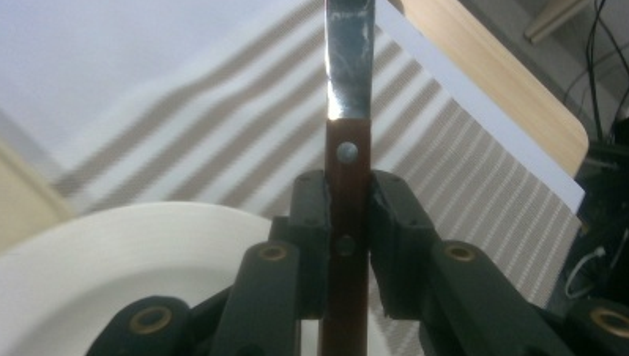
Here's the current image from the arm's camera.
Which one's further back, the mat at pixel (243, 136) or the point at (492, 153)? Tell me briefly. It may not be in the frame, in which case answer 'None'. The point at (492, 153) is deeper.
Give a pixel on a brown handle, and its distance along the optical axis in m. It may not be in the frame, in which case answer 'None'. (346, 222), 0.09 metres
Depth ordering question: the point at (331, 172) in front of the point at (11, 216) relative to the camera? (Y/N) Y
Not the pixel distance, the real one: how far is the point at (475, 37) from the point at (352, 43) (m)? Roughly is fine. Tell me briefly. roughly 0.32 metres
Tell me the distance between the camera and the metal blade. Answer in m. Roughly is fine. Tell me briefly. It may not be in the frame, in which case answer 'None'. Roughly 0.09 metres.
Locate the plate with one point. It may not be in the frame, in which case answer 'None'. (141, 254)
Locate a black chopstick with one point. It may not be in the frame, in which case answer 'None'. None
